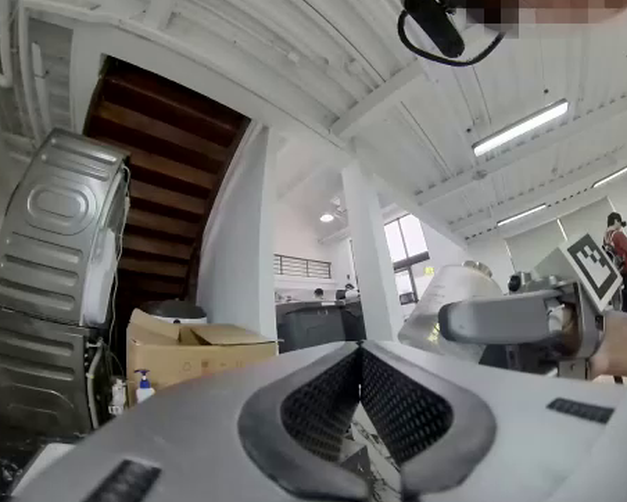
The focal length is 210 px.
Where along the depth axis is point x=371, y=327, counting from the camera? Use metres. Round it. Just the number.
1.6
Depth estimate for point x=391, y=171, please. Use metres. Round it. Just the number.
2.6
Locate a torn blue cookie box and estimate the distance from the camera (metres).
not in view
